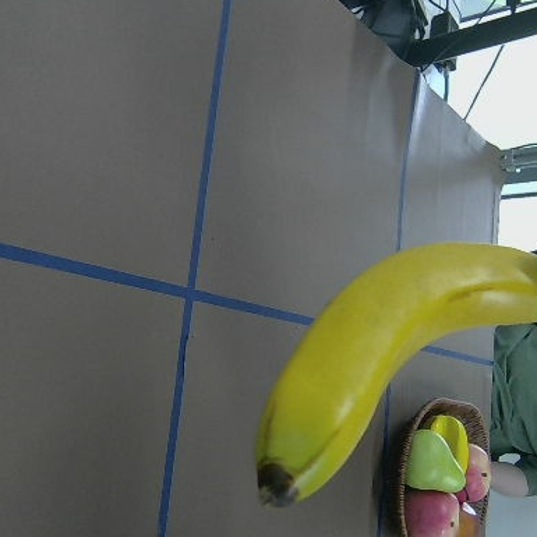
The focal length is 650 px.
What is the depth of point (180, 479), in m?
0.583
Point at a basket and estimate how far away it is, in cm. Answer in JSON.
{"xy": [466, 413], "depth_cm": 100.0}
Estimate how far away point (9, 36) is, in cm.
46.1
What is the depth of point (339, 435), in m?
0.230
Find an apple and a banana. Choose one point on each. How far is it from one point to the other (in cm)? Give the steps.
Apple: at (430, 511), depth ≈ 83.3 cm
Banana: at (426, 292), depth ≈ 29.1 cm
Offset in the image plane ≈ 34.1 cm
Depth offset = 83.3 - 29.1 = 54.2 cm
Straight-line distance = √(offset in the image plane² + depth offset²) = √(34.1² + 54.2²) = 64.0 cm
